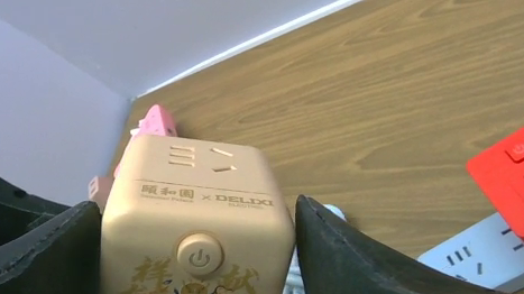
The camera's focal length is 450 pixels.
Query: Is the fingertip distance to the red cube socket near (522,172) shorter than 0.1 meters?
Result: No.
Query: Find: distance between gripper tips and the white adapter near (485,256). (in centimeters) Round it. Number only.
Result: 24
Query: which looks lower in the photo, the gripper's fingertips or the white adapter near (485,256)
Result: The white adapter near (485,256).
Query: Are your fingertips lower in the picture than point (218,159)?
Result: Yes.
